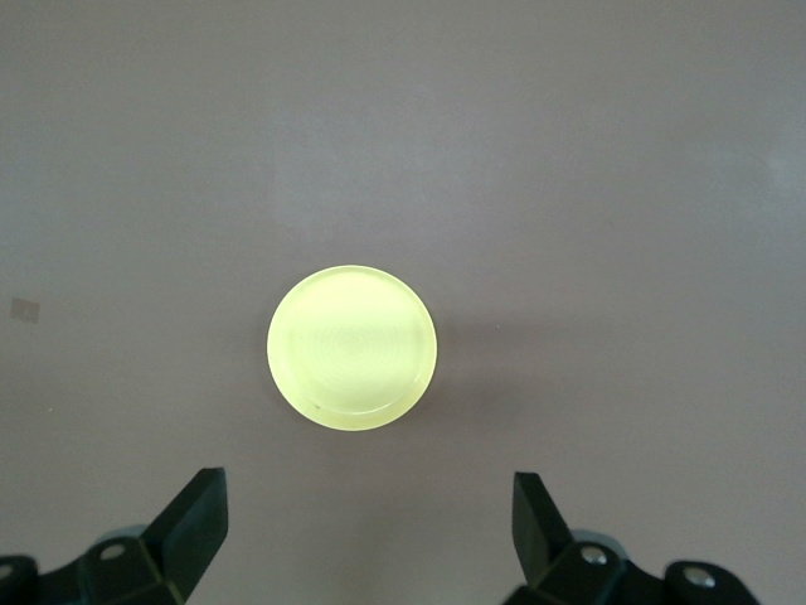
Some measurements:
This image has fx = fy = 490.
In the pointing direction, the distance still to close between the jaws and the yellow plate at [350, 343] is 38.5 centimetres.
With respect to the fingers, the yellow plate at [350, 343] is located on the left.
